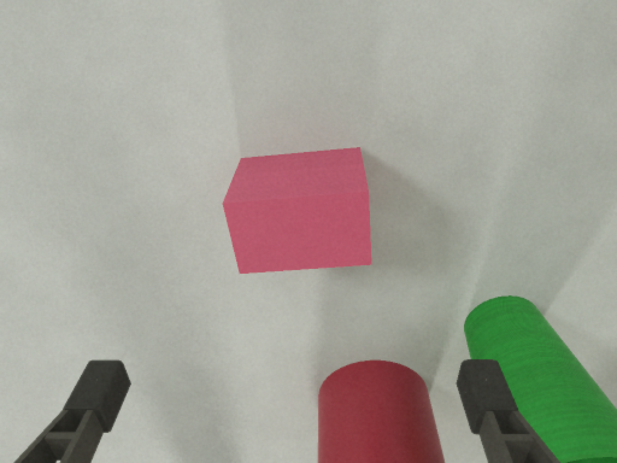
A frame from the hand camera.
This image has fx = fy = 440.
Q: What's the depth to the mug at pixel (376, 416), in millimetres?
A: 262
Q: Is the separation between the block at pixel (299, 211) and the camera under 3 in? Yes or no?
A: no
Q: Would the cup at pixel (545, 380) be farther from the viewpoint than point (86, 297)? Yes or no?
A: no
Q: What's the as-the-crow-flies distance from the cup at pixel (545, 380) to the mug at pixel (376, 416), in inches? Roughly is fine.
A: 4
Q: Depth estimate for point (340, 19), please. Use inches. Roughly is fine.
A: 7
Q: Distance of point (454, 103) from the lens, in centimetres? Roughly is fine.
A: 20
